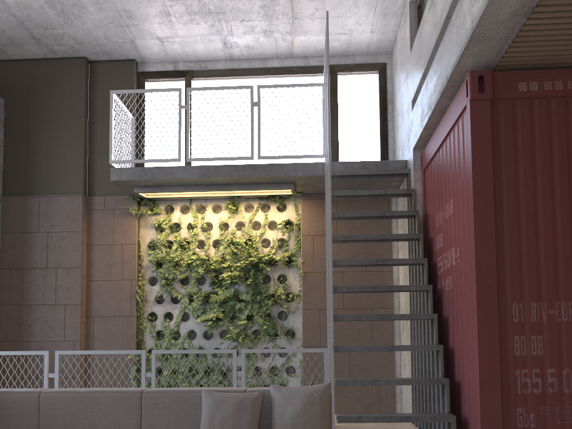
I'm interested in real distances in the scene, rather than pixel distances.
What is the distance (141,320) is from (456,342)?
14.7 ft

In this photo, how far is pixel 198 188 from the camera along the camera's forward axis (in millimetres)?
7080

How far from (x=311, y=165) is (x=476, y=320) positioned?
10.6 feet

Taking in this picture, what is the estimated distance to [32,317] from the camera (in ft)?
23.9

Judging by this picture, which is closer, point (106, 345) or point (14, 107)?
point (106, 345)

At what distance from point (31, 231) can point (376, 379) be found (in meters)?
5.38

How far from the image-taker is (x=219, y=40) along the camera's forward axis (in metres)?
7.76

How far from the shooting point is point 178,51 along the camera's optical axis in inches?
316

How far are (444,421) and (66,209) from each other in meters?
5.76

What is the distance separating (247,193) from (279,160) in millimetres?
786

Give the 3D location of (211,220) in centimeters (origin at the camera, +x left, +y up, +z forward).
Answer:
(105, -9, 772)

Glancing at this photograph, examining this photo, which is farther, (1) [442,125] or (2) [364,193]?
(2) [364,193]

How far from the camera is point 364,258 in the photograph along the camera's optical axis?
731 cm

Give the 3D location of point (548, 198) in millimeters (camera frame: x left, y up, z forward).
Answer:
(-2046, 119, 4298)

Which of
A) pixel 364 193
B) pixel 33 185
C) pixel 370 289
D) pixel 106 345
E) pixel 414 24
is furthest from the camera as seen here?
pixel 33 185

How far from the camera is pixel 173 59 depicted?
823cm

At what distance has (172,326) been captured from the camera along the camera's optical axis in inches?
291

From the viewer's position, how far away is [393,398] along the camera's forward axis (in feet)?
22.5

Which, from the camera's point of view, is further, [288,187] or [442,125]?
[288,187]

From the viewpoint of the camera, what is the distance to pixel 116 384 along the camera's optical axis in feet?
23.4

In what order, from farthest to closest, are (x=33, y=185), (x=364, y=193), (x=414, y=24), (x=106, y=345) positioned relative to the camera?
1. (x=33, y=185)
2. (x=106, y=345)
3. (x=414, y=24)
4. (x=364, y=193)

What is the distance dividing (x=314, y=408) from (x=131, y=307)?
5.04 m

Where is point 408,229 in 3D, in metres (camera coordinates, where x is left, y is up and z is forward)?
(-1.46, -0.18, 6.54)
